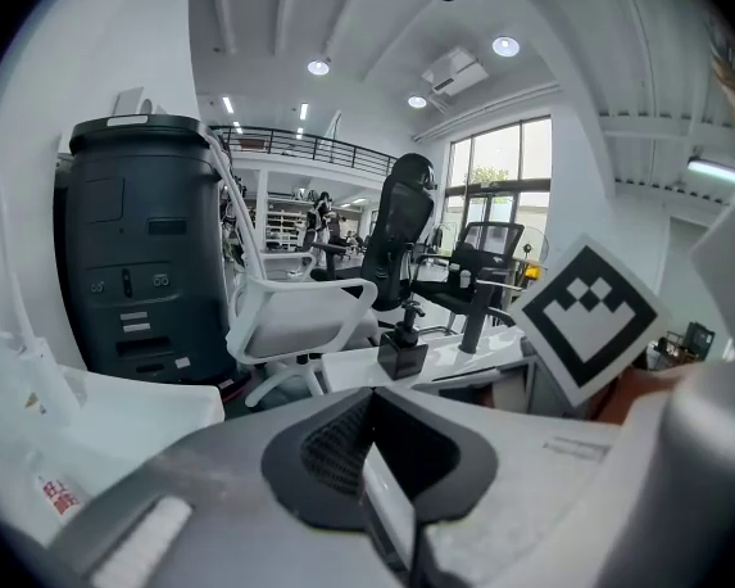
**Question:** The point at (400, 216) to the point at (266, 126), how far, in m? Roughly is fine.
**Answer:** Around 6.07 m.

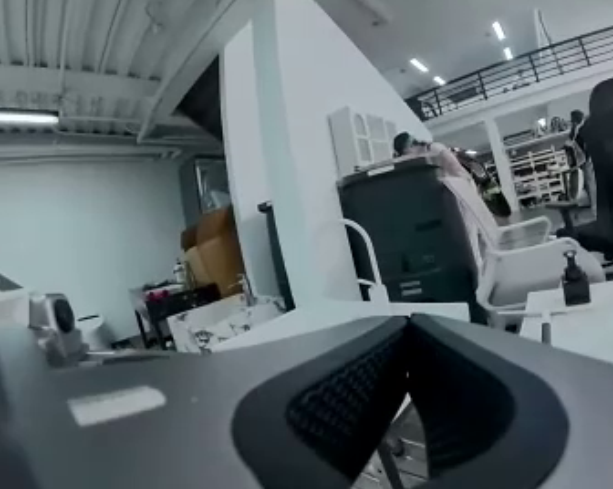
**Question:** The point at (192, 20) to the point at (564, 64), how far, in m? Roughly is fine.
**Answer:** Around 6.09 m.

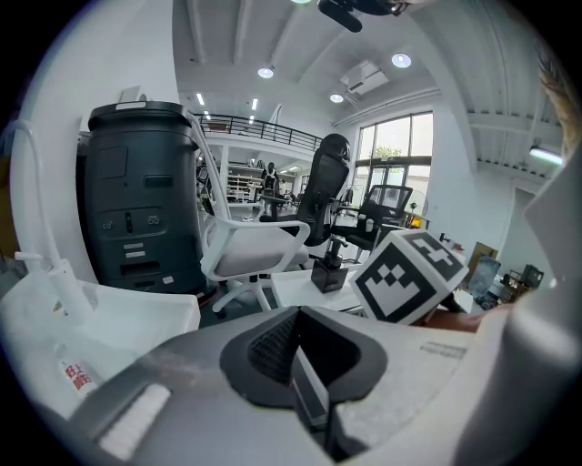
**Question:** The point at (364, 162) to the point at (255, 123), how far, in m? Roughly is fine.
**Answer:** Around 4.50 m.

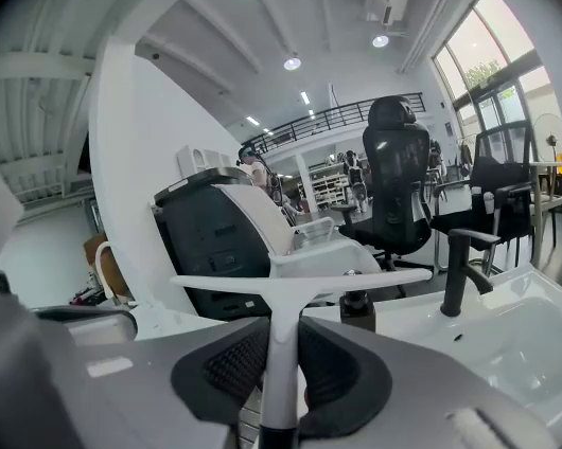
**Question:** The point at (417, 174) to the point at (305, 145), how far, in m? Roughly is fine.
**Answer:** Around 5.23 m.

